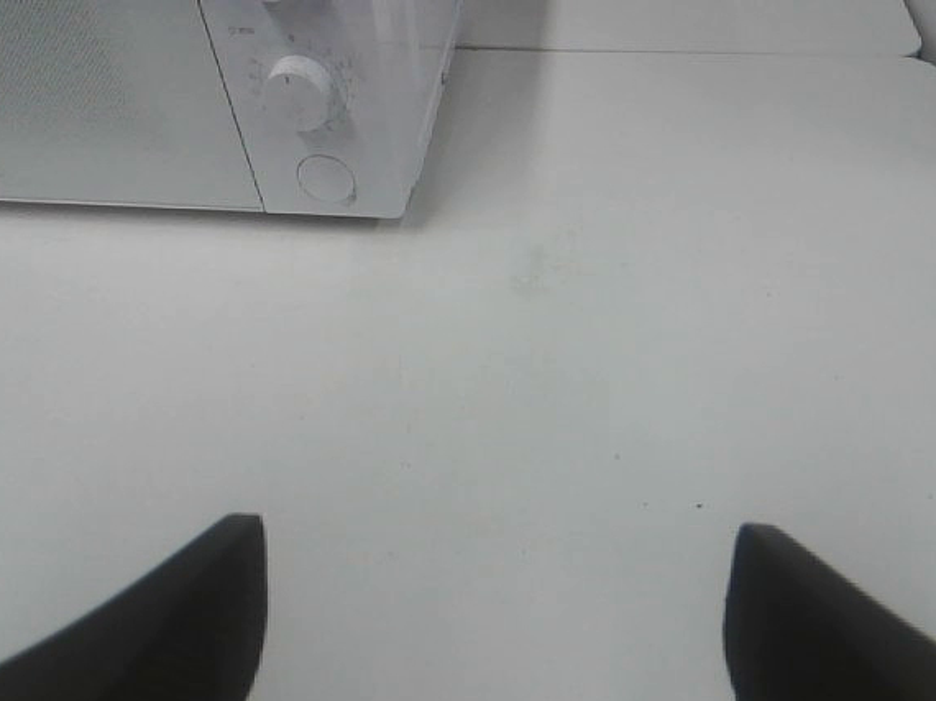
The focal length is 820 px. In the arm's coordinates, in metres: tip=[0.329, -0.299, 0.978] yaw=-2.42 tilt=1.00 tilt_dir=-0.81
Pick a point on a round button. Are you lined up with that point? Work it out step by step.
Round button: pixel (327, 179)
Going straight down, the gripper lands: below the image
Offset right in the image ≈ -0.114 m
Offset up in the image ≈ 0.350 m
Image right, in the arm's axes = (cos(yaw), sin(yaw)) = (cos(-2.42), sin(-2.42)) = (-0.751, -0.661)
Image up, in the arm's axes = (-sin(yaw), cos(yaw)) = (0.661, -0.751)
Move = offset right × image right + offset up × image up = -0.114 × (-0.751, -0.661) + 0.350 × (0.661, -0.751) = (0.317, -0.187) m
Target = tip + move = (0.329, -0.299) + (0.317, -0.187) = (0.646, -0.486) m
Length of the move = √(0.317² + (-0.187)²) = 0.368 m
Lined up (within 0.02 m)? 0.368 ≥ 0.02, so no
